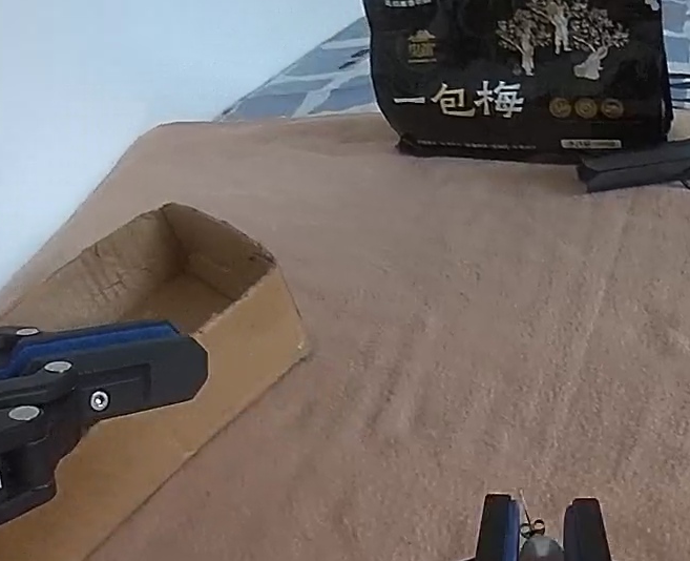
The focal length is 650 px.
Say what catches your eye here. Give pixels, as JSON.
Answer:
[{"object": "matching pearl earring", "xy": [541, 555]}, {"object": "box", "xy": [231, 287]}]

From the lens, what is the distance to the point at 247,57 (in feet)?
2.96

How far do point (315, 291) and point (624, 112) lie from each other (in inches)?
10.04

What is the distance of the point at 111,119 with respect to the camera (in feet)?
2.33

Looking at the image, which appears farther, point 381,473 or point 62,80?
point 62,80

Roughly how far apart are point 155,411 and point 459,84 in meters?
0.33

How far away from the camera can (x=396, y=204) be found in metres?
0.49

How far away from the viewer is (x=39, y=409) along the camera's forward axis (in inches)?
5.04

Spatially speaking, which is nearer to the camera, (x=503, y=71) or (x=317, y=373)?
(x=317, y=373)

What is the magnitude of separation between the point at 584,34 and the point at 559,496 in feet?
1.08

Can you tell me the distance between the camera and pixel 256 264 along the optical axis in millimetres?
377

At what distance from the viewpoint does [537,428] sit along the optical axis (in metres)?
0.29

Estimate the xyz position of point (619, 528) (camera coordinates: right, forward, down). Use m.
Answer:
(0.109, 0.234, 0.103)

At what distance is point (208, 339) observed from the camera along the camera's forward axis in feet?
1.05

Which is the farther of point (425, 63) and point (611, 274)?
point (425, 63)

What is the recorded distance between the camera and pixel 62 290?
433 millimetres

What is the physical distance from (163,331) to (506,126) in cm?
37.7

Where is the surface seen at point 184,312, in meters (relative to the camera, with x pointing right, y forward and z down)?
(-0.113, 0.443, 0.020)
